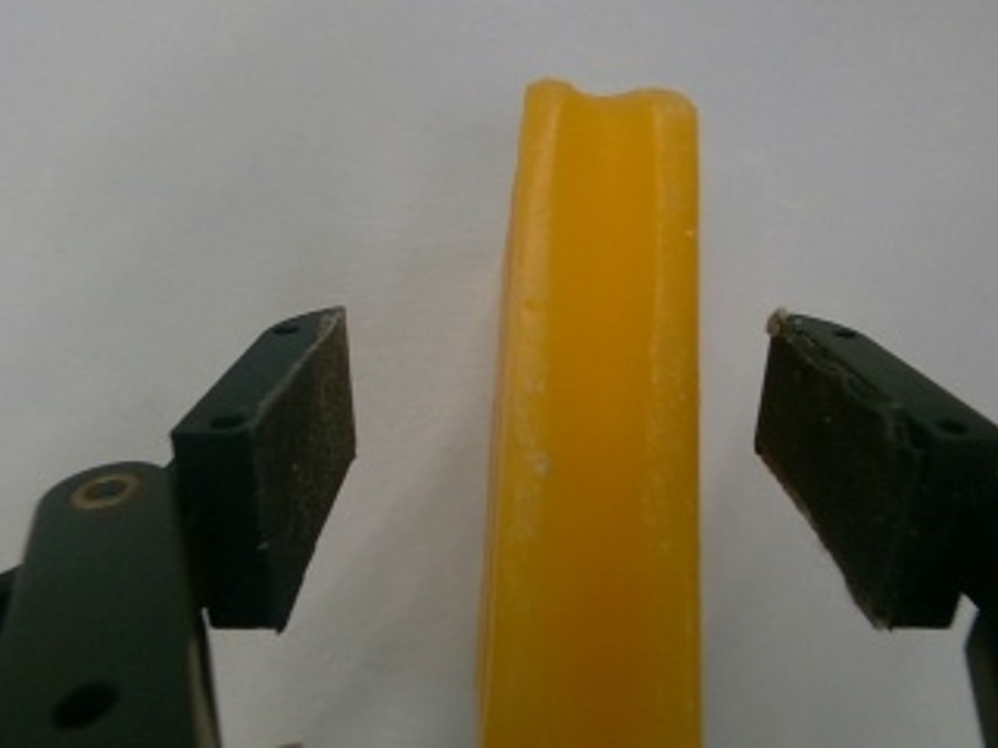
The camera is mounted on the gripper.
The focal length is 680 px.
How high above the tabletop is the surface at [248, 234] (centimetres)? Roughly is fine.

It's 0 cm up.

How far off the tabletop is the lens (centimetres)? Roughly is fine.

The camera is at 17 cm.

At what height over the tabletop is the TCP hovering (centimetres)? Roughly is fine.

I'd estimate 6 cm.

